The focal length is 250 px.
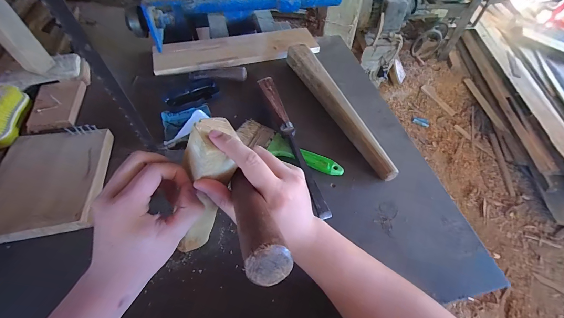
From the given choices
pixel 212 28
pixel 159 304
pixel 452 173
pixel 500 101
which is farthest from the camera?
pixel 500 101

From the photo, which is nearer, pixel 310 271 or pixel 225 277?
pixel 310 271

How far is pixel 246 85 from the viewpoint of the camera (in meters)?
0.531

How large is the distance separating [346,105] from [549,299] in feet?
4.132

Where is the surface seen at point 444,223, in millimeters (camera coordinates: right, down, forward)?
(245, 97, 384)

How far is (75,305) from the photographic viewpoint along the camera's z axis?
0.230 m

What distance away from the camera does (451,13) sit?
161.0 cm

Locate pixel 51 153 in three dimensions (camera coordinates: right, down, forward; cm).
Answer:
(-33.5, -0.8, 37.0)

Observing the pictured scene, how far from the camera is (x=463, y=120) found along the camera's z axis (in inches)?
60.75

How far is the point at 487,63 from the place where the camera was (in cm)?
164.2

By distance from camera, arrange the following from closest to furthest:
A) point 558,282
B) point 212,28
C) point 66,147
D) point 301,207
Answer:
point 301,207, point 66,147, point 212,28, point 558,282

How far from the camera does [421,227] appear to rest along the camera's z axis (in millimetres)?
381

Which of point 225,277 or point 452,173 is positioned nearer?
point 225,277

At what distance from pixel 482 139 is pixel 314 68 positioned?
56.57 inches

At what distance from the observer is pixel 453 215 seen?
0.392m

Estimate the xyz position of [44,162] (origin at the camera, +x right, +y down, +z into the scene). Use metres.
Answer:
(-0.332, 0.005, 0.356)

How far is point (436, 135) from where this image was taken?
1.495 metres

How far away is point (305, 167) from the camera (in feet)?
1.359

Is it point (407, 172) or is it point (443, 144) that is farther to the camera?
point (443, 144)

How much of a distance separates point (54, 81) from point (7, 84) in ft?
0.220

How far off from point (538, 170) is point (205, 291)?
64.41 inches

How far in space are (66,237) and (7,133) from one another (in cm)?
21.9

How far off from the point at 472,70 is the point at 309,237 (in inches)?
77.00
